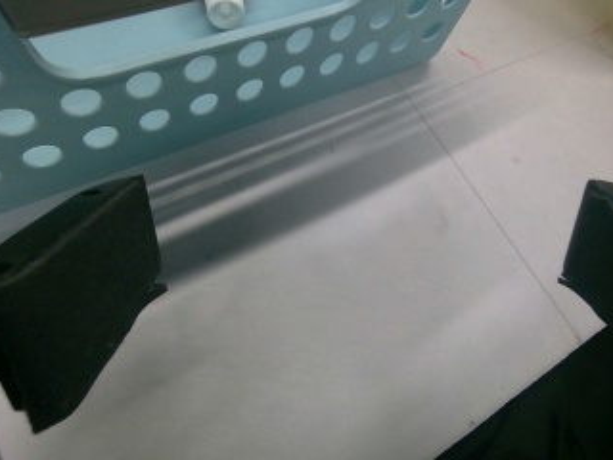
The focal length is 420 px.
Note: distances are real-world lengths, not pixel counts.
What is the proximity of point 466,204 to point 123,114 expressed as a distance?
0.113 m

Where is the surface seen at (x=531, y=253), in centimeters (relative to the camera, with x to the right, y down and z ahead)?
(8.0, 0.9, 14.3)

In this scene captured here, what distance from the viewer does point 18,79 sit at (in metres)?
0.083

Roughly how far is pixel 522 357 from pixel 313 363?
0.067 m

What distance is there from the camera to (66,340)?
62mm

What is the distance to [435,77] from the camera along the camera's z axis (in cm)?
16.9

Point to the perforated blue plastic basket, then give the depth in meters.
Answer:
[215, 77], 0.113 meters

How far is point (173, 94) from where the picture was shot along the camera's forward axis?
0.362ft

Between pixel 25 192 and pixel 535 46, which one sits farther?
pixel 535 46

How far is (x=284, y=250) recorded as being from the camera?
131 mm

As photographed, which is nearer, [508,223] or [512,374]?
[512,374]

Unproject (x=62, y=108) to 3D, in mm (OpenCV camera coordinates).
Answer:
(-55, -27, 96)

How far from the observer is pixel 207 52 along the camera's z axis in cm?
10.2

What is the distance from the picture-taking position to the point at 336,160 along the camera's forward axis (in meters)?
0.146

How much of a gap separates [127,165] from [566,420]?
0.156 metres

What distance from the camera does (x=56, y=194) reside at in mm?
125

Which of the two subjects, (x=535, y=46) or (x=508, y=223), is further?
(x=535, y=46)

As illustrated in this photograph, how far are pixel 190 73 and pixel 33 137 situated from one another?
0.039 meters
